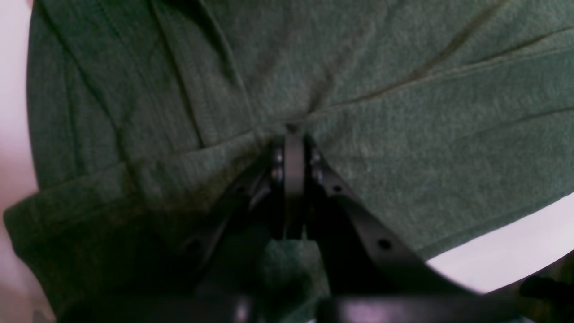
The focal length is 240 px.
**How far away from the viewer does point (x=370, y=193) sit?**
13.7 cm

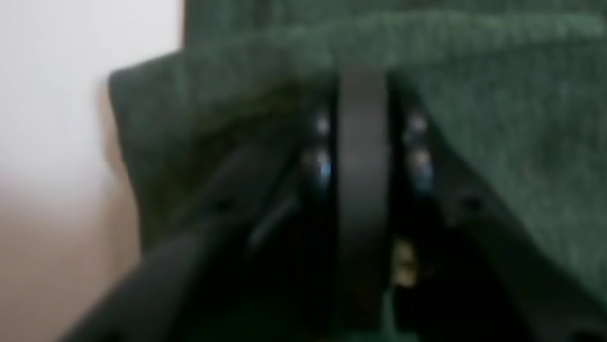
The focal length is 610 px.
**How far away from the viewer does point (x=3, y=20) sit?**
13.6 cm

